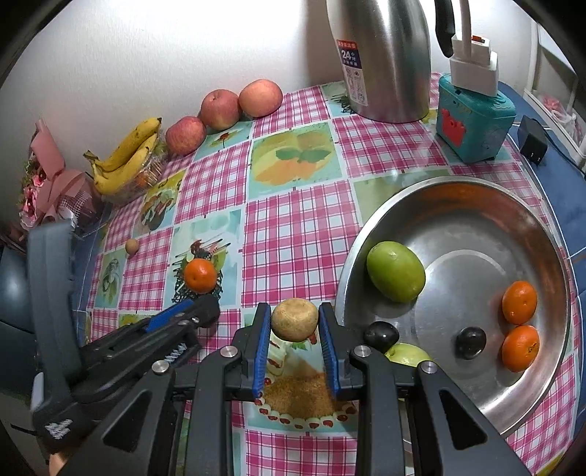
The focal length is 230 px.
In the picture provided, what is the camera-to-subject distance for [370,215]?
207mm

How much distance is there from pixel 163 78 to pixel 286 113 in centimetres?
26.6

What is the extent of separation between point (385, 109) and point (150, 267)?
395mm

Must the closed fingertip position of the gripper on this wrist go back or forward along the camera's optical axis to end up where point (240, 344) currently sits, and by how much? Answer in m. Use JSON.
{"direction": "back", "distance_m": 0.043}

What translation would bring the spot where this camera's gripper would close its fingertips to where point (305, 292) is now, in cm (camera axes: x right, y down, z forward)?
(1.1, 0.0, 7.0)

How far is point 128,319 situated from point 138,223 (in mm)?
172

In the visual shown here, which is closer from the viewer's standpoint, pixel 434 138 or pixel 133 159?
pixel 434 138

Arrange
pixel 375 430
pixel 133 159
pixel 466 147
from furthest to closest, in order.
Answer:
pixel 133 159, pixel 466 147, pixel 375 430

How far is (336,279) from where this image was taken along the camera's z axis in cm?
19.5

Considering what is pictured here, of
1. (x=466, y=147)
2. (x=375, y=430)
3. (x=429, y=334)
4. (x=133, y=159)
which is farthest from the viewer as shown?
(x=133, y=159)

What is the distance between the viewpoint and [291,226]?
23.0 centimetres

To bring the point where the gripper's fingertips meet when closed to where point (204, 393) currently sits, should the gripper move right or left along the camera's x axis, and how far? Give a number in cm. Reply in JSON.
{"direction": "left", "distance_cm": 2.8}

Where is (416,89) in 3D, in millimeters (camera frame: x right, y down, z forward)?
(157, -204, 194)

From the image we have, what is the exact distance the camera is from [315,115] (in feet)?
0.97

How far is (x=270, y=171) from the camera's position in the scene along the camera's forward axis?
0.882 feet

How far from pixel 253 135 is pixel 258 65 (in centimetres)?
15.2

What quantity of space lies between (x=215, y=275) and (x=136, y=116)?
0.44 meters

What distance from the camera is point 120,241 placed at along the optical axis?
345 mm

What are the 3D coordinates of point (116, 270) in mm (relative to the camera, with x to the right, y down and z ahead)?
(-325, 35, 321)

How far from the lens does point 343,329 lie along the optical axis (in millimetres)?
95

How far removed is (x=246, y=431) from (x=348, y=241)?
211 millimetres

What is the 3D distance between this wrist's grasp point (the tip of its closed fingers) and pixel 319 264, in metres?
0.08

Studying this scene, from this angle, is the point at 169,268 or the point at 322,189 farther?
the point at 169,268

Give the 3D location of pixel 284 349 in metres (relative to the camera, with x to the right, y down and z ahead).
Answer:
(-0.007, 0.086, 0.186)

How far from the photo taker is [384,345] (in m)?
0.14

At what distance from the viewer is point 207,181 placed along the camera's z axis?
30.3 centimetres

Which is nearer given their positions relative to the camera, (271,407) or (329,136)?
(271,407)
